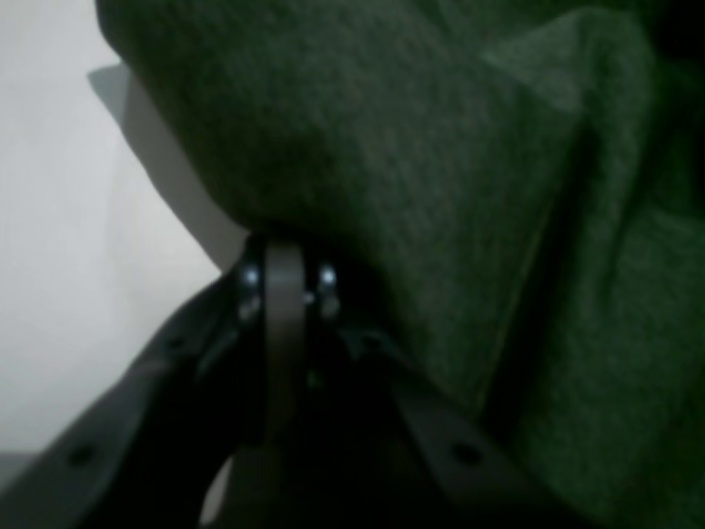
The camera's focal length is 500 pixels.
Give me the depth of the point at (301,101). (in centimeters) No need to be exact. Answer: 10 centimeters
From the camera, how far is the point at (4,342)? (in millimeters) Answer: 94 millimeters
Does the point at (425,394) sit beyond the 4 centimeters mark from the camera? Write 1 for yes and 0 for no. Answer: 1
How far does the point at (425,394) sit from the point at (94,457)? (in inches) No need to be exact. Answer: 2 inches
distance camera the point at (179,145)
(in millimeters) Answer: 113 millimeters
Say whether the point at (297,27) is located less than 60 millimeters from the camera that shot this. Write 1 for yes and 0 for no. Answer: 0
